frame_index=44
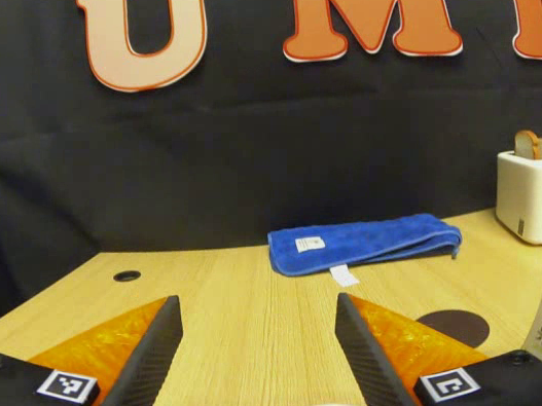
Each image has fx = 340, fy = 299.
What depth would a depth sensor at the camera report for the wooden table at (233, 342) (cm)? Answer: About 39.4 cm
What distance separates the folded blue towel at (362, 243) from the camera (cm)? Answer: About 60.2 cm
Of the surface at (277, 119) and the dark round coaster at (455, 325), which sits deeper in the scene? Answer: The surface at (277, 119)
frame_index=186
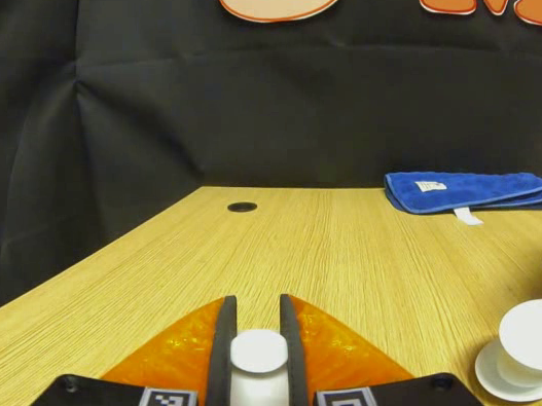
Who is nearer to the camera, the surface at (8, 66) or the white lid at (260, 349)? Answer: The white lid at (260, 349)
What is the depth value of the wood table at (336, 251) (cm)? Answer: About 45.3 cm
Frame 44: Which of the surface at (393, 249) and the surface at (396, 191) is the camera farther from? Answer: The surface at (396, 191)
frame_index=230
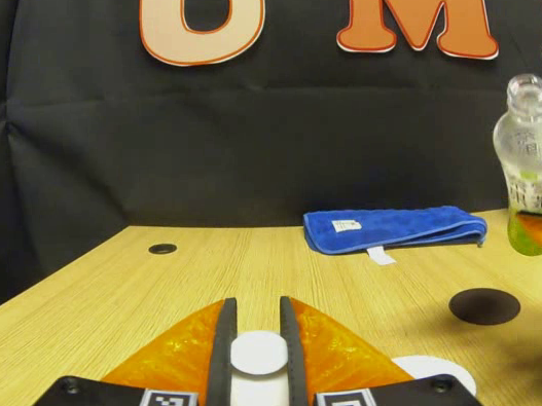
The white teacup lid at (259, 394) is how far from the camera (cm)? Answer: About 9.1 cm
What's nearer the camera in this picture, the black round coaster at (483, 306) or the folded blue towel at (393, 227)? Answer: The black round coaster
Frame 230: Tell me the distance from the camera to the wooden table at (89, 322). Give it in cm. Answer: About 35.2 cm
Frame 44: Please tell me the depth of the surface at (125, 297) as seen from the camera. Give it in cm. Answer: About 52.8 cm
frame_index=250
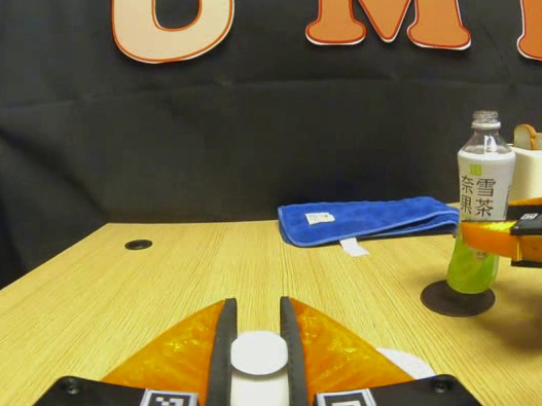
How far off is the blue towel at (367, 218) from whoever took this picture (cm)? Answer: About 63.4 cm
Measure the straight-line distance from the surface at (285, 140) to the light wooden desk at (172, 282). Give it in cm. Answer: About 39.0 cm
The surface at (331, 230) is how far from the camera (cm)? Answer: About 63.0 cm
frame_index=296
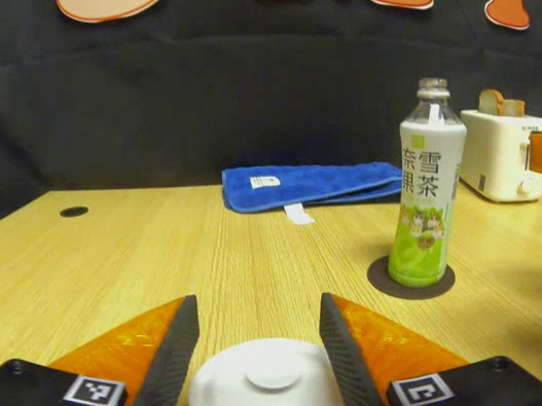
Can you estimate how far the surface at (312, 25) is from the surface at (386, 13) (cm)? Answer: About 14.6 cm
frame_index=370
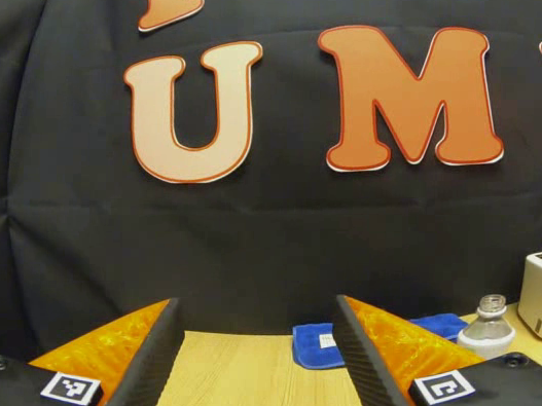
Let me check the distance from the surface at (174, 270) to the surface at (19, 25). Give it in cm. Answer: About 85.2 cm
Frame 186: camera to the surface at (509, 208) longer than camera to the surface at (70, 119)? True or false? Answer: False
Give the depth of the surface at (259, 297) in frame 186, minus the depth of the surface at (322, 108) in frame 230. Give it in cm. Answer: -28.9 cm
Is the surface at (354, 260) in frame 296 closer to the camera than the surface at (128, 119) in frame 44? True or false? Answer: True
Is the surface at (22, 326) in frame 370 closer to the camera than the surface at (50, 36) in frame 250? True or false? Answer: False
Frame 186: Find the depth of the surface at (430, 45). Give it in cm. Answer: About 52.6 cm
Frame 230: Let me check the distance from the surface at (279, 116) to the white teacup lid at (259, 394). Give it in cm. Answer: About 62.1 cm
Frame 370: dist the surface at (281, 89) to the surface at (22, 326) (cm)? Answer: About 93.2 cm
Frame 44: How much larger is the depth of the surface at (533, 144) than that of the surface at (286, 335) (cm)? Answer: About 6.2 cm
